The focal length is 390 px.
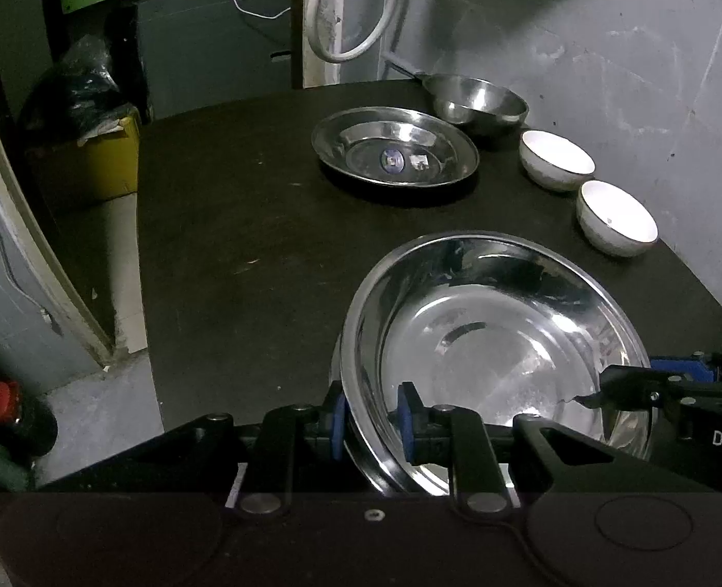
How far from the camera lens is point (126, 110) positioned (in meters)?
1.216

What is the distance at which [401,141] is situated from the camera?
0.384 m

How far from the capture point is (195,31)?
79.1 centimetres

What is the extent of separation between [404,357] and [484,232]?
0.279 feet

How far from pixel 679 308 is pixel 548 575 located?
0.358m

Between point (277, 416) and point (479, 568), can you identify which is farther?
point (277, 416)

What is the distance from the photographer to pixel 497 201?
337 millimetres

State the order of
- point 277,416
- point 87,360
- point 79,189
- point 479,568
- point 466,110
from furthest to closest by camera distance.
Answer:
point 79,189
point 87,360
point 466,110
point 277,416
point 479,568

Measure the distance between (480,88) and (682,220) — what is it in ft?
0.963

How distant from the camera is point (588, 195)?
1.022 ft

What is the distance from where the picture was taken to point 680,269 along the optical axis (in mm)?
306

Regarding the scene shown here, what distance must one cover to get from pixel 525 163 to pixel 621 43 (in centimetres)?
20.1

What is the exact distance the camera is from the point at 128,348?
1029 millimetres

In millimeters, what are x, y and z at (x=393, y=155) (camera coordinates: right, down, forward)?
(32, -140, 371)

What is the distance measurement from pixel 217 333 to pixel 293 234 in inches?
3.89

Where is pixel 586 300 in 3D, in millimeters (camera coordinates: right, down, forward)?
(132, 4, 200)

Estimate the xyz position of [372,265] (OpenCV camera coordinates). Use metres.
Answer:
(0.008, -0.020, 0.272)

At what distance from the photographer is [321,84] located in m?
0.748

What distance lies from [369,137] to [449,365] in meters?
0.274

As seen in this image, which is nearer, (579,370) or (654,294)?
(579,370)

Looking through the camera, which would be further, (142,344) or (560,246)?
(142,344)

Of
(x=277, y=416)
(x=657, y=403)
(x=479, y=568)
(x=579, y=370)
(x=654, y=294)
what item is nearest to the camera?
(x=479, y=568)

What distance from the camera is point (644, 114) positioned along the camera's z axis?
304 mm
